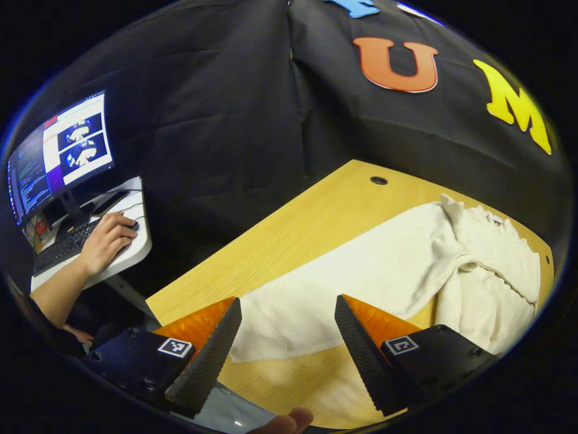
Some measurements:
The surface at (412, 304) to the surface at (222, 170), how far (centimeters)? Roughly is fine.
roughly 80 centimetres
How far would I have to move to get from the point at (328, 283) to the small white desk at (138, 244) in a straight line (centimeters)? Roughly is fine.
roughly 38 centimetres
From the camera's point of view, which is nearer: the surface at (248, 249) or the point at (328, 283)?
the point at (328, 283)
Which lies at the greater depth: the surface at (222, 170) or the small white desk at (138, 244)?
the surface at (222, 170)
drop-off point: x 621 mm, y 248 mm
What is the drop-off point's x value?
621 mm
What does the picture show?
A wide-angle view of a gripper over a cream garment on a wooden table, with someone using a computer to the left.
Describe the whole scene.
A cream-coloured garment lies on a pale wooden table in front of a black cloth backdrop with colourful letters on it. Two black and orange gripper fingers reach in from the bottom of the view. On the left, a person's hand rests on a mouse at a small white desk with a keyboard and a lit monitor.
